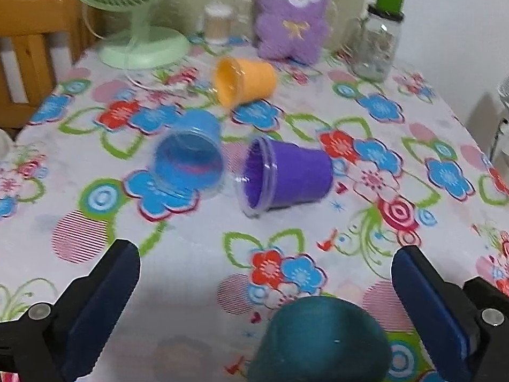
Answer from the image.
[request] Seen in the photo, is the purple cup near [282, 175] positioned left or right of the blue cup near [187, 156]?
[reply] right
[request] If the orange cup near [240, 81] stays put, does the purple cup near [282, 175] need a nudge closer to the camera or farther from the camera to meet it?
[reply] farther
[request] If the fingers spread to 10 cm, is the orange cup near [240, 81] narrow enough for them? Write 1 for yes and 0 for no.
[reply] 1
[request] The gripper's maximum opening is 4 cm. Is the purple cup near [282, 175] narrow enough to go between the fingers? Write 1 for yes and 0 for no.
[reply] 0
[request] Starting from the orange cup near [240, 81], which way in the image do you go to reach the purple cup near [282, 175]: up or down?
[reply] down
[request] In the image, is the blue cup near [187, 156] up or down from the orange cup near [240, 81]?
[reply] down
